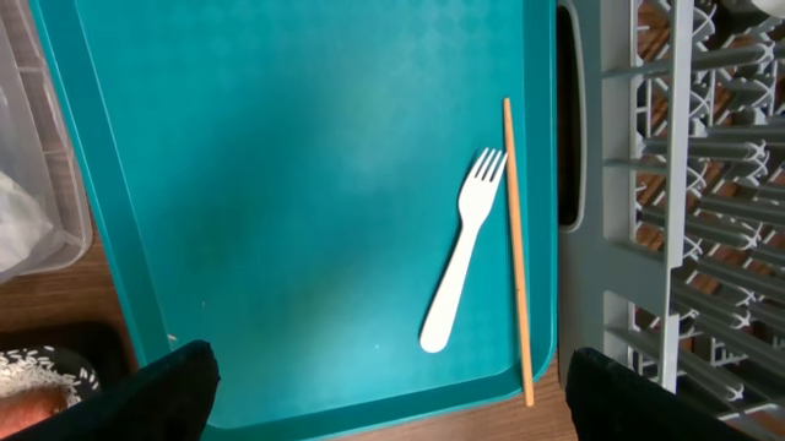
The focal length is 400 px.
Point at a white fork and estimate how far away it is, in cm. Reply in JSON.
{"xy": [481, 184], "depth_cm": 28.2}
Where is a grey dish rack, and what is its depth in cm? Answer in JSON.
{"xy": [671, 265], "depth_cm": 21.2}
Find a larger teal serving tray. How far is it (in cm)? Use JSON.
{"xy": [285, 123], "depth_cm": 25.9}
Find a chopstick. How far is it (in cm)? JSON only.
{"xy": [513, 196], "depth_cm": 28.6}
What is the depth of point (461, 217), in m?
0.286
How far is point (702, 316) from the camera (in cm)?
33.6
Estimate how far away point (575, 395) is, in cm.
9.2
